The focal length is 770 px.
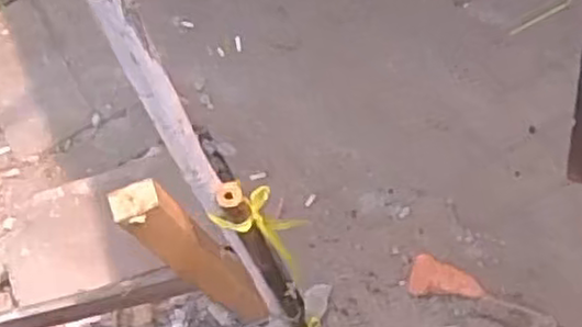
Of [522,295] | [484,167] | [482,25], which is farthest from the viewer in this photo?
[482,25]

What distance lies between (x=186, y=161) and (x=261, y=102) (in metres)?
0.872

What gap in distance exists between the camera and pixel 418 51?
155.7 cm

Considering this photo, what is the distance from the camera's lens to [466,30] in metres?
1.566

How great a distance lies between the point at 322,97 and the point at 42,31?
0.608m

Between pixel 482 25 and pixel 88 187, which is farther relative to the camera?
pixel 482 25

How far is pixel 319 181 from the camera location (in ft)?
4.682

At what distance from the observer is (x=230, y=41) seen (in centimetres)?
159.6

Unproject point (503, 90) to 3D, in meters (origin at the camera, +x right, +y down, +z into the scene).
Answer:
(0.409, -0.141, 1.490)

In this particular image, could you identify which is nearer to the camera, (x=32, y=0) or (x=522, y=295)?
(x=522, y=295)

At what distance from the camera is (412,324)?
1.309 meters

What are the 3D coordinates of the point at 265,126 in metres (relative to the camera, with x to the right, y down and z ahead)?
(-0.050, -0.072, 1.505)

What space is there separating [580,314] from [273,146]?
2.000 ft

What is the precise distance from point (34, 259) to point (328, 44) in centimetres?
71.1

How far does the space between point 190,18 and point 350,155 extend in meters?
0.461

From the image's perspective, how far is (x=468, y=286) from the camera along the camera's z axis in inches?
51.33

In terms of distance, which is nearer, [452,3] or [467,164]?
[467,164]

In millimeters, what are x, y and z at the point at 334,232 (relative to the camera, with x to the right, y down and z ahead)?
(77, 121, 1371)

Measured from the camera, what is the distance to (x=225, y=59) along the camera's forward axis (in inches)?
62.32

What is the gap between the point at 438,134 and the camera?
145.6 centimetres

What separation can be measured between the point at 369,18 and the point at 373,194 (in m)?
0.410

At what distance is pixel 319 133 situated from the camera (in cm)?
149.6

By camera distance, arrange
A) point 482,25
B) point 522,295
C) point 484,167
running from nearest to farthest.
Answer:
point 522,295 < point 484,167 < point 482,25
